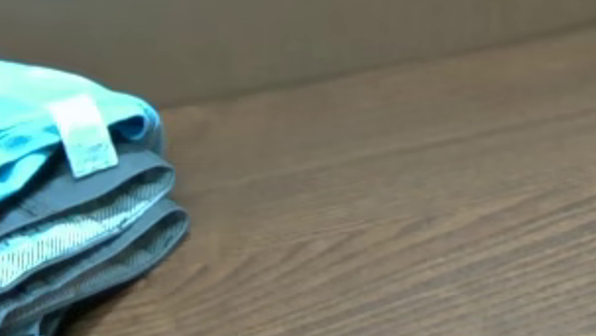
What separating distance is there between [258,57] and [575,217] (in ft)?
1.107

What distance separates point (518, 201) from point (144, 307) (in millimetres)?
238

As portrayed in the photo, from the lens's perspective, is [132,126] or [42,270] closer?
[42,270]

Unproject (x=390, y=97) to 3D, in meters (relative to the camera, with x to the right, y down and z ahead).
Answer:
(0.083, -0.063, 0.565)

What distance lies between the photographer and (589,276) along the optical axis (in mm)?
331

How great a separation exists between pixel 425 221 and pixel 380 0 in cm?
26.2

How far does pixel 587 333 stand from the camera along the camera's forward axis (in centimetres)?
30.0

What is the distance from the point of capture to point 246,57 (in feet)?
1.988

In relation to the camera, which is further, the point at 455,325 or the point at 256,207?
the point at 256,207

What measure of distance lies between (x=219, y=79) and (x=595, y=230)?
37.7 centimetres

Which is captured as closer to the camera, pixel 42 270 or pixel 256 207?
pixel 42 270

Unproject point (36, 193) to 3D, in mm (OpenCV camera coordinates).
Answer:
(-143, 14, 370)

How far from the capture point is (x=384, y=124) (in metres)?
0.523

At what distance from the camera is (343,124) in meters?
0.537

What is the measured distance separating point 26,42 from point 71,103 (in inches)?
8.80

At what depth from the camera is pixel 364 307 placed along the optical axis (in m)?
0.347

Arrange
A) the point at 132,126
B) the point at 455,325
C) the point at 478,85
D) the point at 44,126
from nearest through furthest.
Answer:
the point at 455,325 < the point at 44,126 < the point at 132,126 < the point at 478,85

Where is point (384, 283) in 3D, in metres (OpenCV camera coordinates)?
(0.050, 0.065, 0.361)

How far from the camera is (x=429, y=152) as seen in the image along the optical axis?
0.473 m

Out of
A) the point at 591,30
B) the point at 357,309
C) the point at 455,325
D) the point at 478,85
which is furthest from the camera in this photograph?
the point at 591,30

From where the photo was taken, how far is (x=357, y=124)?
1.747 feet

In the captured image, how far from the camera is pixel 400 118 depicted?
1.722ft

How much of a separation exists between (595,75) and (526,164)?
154 mm
